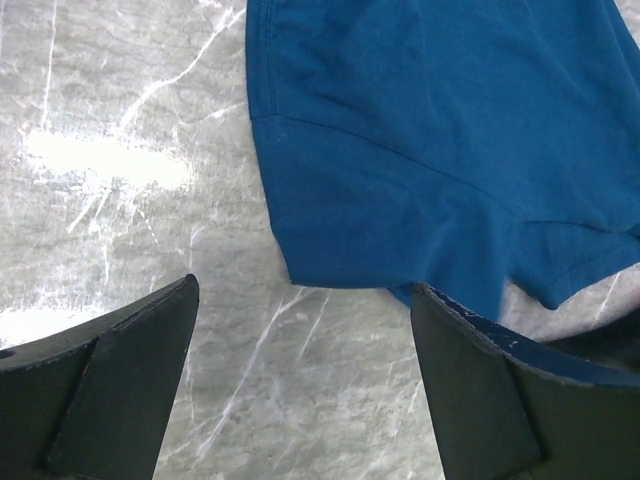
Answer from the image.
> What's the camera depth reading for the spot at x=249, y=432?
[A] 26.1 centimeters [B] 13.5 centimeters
[A] 26.1 centimeters
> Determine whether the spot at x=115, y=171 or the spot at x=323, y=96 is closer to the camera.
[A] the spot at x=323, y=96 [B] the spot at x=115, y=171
[B] the spot at x=115, y=171
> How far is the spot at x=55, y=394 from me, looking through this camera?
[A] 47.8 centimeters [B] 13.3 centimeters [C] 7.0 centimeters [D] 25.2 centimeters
[C] 7.0 centimeters
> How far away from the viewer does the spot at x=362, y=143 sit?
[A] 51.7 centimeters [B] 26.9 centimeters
[B] 26.9 centimeters
